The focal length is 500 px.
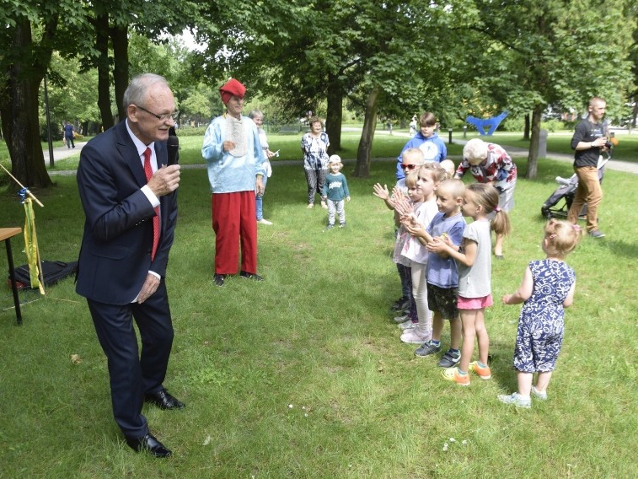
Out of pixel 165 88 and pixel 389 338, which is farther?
pixel 389 338

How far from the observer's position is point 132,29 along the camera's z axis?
9.86 meters

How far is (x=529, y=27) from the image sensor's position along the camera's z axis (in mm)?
14040

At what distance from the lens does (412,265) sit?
454 centimetres

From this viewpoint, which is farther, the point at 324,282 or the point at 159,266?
the point at 324,282

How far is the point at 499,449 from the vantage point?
125 inches

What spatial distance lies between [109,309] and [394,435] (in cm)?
201

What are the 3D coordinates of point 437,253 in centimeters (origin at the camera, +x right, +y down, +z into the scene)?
(92, 11, 384)

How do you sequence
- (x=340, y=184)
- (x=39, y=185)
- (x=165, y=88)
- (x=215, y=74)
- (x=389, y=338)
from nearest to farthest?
1. (x=165, y=88)
2. (x=389, y=338)
3. (x=340, y=184)
4. (x=39, y=185)
5. (x=215, y=74)

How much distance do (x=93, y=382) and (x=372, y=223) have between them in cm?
633

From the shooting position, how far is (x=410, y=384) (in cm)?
397

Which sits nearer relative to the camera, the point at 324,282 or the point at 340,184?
the point at 324,282

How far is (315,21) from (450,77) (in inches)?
178

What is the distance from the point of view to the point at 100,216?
261cm

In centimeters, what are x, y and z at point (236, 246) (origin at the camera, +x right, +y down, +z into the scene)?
(-106, 9, 634)

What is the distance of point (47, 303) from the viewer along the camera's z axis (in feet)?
18.9

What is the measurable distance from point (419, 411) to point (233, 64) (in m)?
15.4

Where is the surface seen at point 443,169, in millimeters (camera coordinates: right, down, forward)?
(1123, -627, 4462)

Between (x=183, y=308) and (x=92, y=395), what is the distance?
1705 mm

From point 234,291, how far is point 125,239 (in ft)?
10.8

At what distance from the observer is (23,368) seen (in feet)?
14.0

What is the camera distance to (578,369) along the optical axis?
13.6ft

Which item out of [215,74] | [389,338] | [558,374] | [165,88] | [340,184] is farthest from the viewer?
[215,74]
